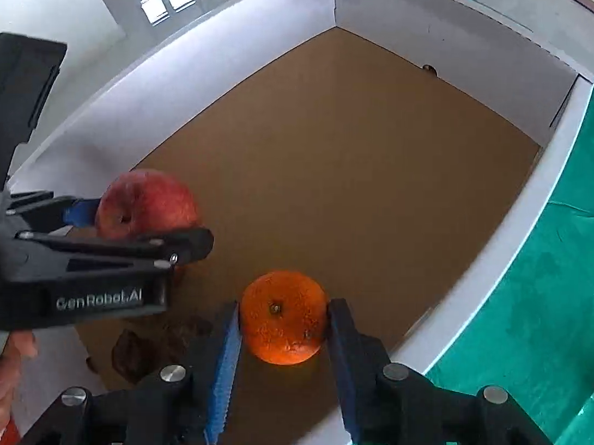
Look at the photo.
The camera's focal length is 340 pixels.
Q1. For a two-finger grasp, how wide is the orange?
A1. 0.030 m.

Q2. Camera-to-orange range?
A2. 0.111 m.

